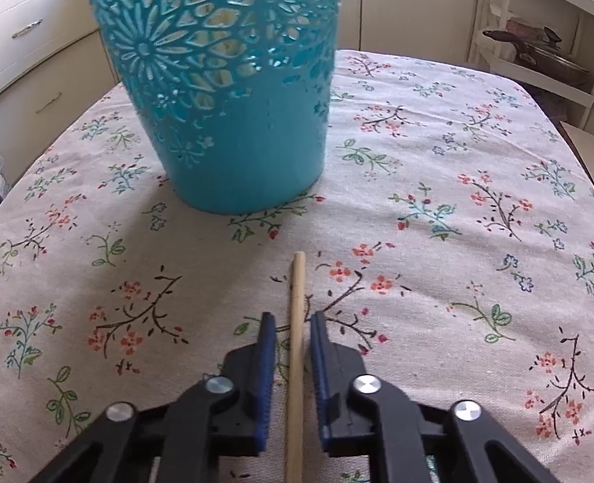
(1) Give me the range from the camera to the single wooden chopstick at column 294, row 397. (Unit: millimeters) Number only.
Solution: 109
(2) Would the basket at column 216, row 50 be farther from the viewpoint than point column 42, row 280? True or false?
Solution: False.
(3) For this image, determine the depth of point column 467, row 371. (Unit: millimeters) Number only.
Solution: 109
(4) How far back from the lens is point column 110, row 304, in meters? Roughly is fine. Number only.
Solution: 0.14
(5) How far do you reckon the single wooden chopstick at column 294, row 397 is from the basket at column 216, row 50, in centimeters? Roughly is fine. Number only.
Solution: 13
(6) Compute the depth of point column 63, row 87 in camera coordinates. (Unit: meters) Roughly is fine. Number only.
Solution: 0.93
